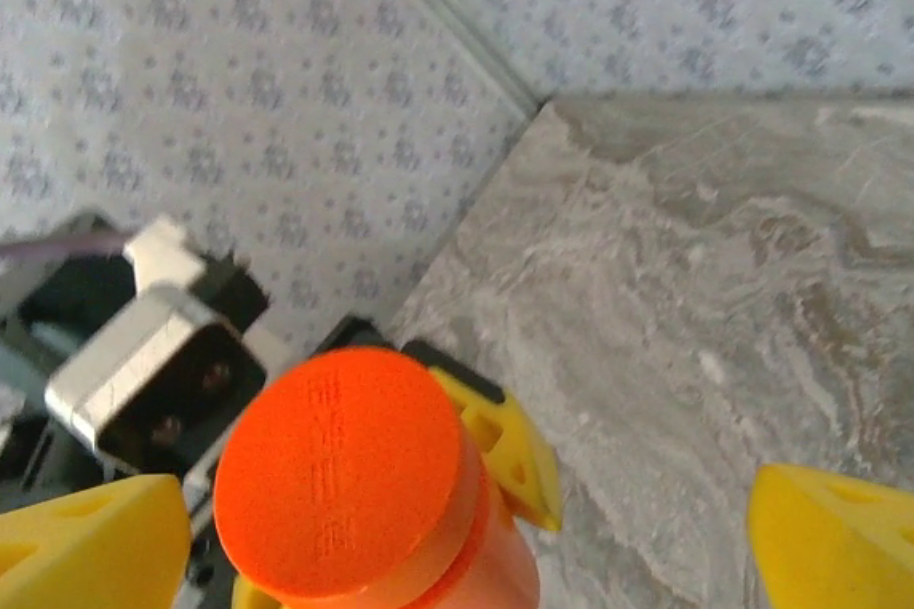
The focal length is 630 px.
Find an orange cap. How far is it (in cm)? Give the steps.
Position in the image: (350, 470)
Edges: (229, 554), (461, 425)
Size in the image = √((461 - 229)² + (554 - 425)²) = 265 px
Actual size ≈ 4.4 cm
Depth = focal length × actual size / size in the image = 630 × 4.4 / 265 = 10.5 cm
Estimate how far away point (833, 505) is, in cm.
7.5
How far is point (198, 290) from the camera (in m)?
0.17
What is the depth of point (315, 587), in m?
0.10
